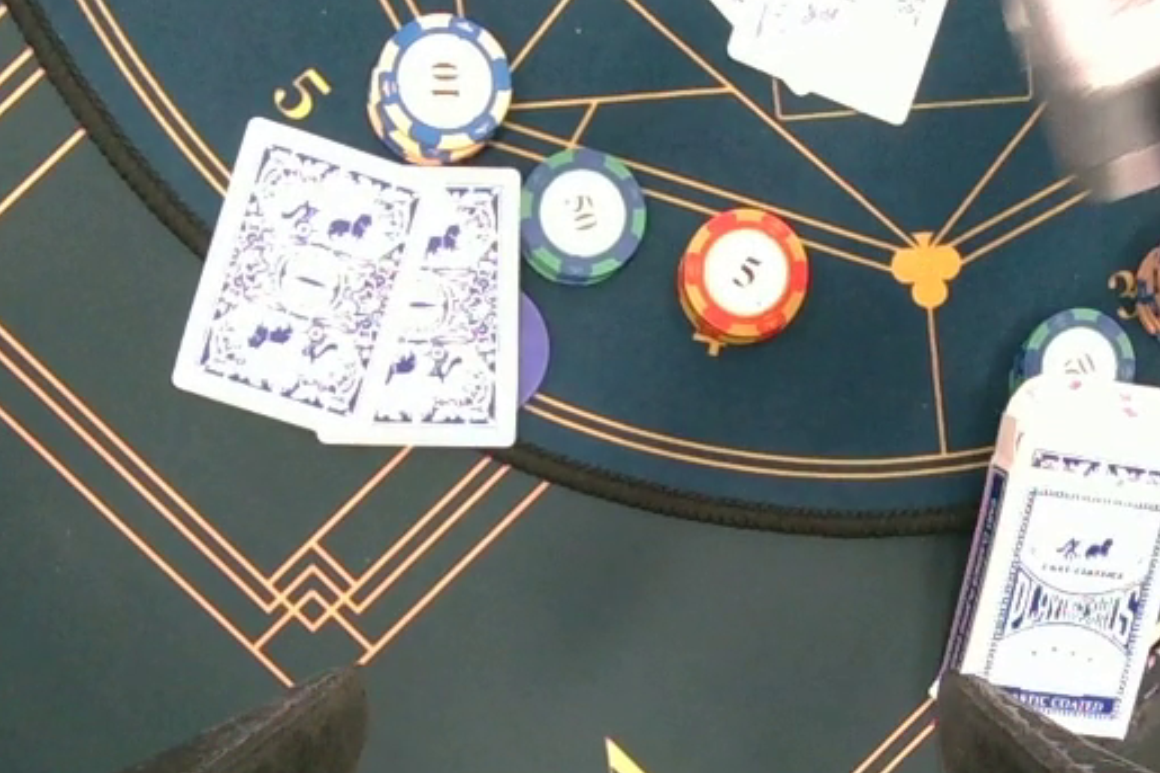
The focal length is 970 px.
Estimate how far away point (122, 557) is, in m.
0.31
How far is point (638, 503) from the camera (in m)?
0.33
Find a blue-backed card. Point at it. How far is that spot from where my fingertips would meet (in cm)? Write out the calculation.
Where the fingertips would meet: pixel (650, 690), depth: about 14.8 cm
Blue-backed card: pixel (311, 251), depth: about 30.4 cm
Forward = object depth - fingertip depth = 30.4 - 14.8 = 15.6 cm
Right of the fingertips: about -11.5 cm
Down from the fingertips: about -11.2 cm
Total distance = sqrt(forward^2 + right^2 + down^2) = sqrt(15.6^2 + (-11.5)^2 + (-11.2)^2) = 22.4 cm
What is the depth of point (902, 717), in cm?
34.7
